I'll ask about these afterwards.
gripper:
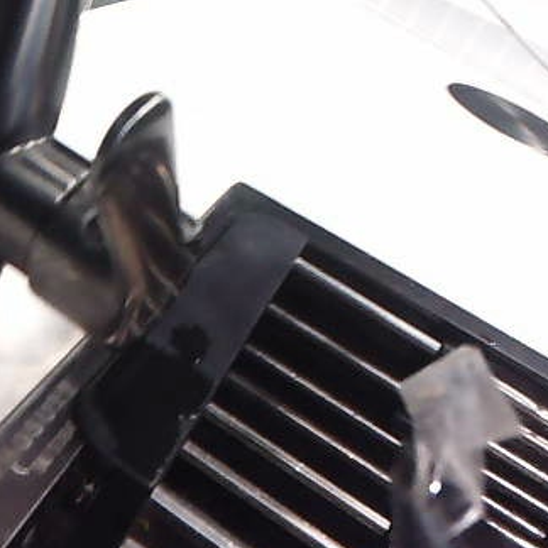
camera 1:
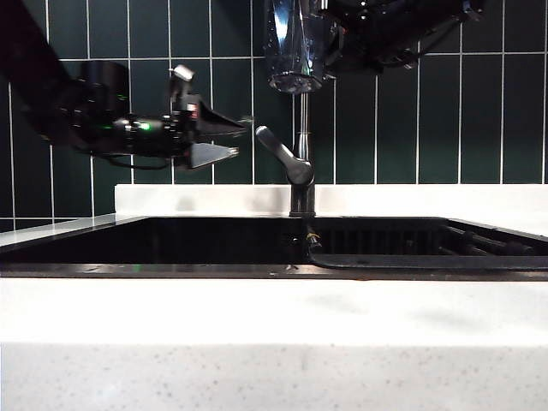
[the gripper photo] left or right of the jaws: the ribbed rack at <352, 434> right
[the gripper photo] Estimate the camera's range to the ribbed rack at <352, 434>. 41.0 centimetres
